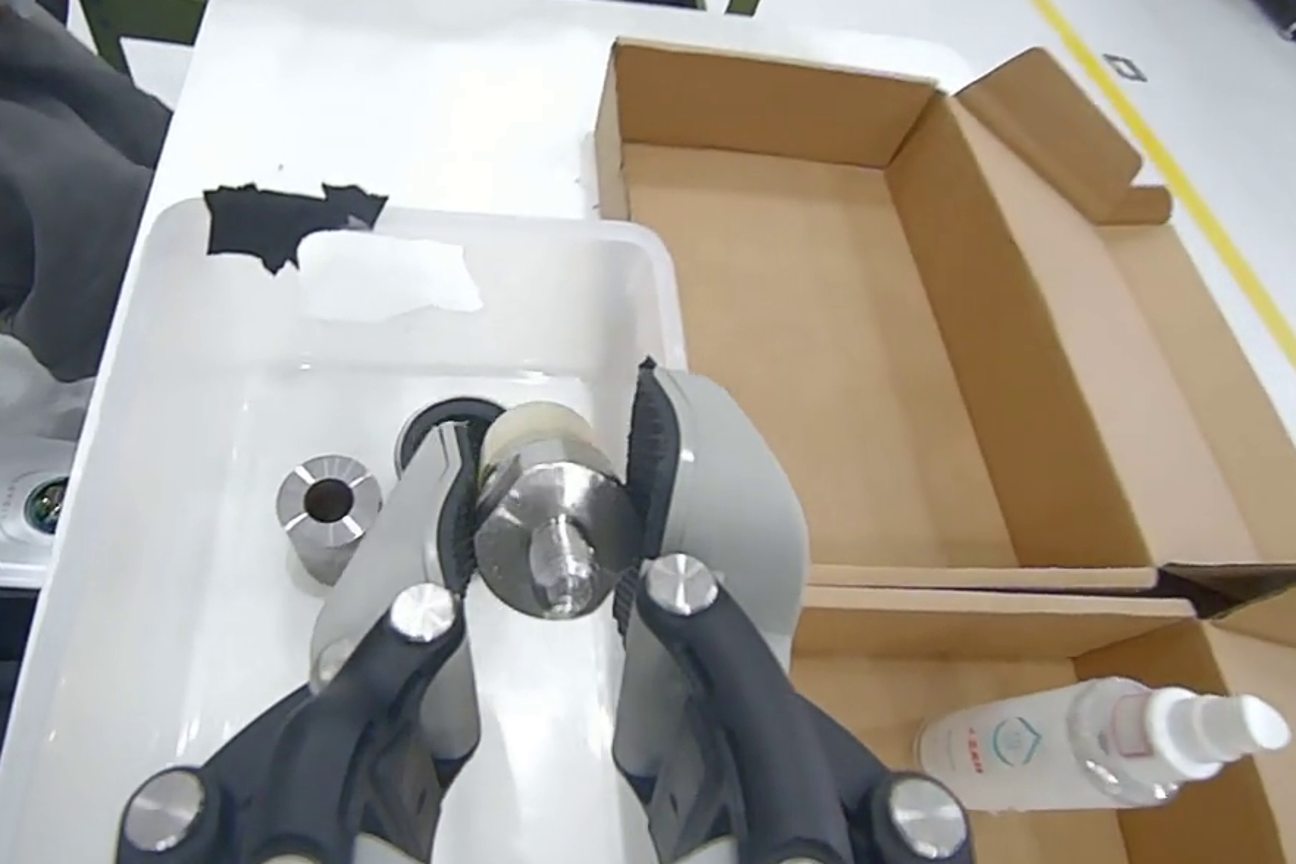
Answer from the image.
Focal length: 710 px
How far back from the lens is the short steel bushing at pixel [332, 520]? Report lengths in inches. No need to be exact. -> 11 inches
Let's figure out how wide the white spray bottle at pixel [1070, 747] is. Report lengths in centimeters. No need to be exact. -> 4 centimeters
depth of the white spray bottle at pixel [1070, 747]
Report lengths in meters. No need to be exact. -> 0.21 meters
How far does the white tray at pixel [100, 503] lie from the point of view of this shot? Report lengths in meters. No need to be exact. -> 0.21 meters
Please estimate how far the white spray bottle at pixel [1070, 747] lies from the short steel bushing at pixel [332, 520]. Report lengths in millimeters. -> 269 millimeters
